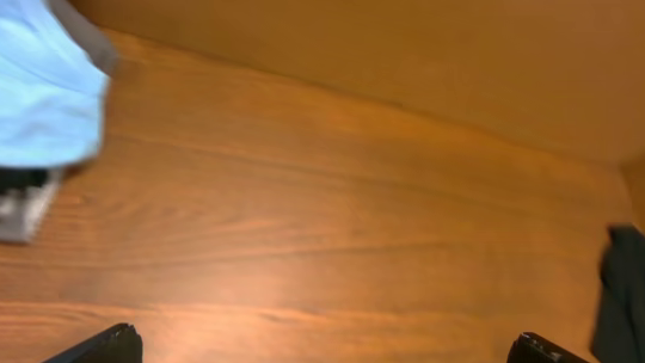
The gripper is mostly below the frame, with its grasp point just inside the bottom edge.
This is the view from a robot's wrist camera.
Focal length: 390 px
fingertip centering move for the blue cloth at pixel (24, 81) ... Left by 28.4 cm, then up by 2.0 cm.
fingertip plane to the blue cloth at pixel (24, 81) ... 30.5 cm.
